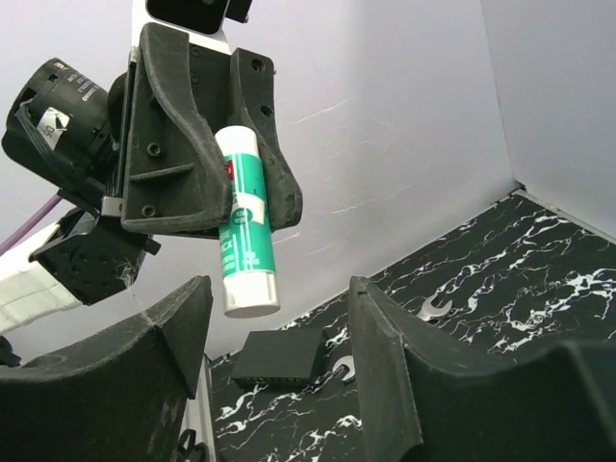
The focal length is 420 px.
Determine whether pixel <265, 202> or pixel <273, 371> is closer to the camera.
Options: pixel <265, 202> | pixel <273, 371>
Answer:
pixel <265, 202>
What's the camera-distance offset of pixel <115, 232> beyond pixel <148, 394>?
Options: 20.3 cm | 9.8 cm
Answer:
20.3 cm
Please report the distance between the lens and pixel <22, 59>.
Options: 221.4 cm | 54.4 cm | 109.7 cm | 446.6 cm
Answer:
54.4 cm
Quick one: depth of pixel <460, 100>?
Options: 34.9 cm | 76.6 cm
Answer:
76.6 cm
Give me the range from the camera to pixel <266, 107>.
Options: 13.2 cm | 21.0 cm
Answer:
21.0 cm
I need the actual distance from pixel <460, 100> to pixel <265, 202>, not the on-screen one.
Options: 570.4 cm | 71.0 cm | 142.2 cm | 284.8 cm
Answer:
71.0 cm
